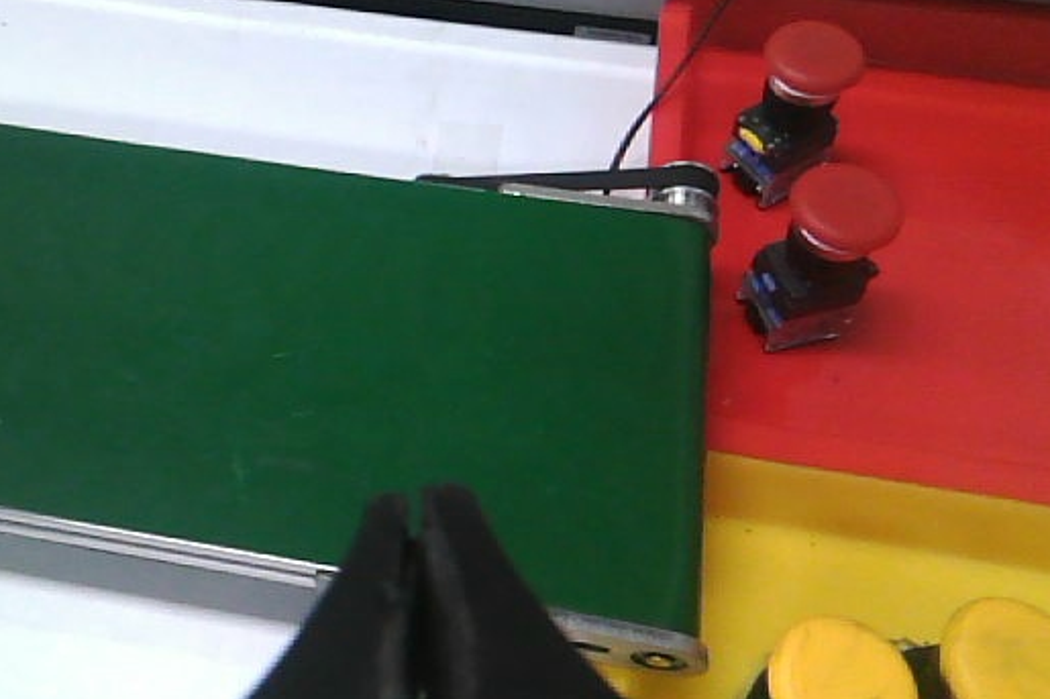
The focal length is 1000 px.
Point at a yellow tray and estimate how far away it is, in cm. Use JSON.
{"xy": [804, 543], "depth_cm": 36.5}
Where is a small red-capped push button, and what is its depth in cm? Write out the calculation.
Position in the image: (845, 206)
Edge pixels: (816, 168), (871, 251)
Apparent size = sqrt((871 - 816)^2 + (251 - 168)^2) = 100 px
Real size: about 3.6 cm
Distance = focal length * real size / apparent size = 1000 * 3.6 / 100 = 36.0 cm
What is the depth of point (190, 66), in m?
0.506
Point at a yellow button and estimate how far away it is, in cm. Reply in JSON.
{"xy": [845, 695], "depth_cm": 26.4}
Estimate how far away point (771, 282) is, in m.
0.390
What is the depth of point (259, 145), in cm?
47.6
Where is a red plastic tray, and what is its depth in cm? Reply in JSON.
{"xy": [942, 392], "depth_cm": 39.7}
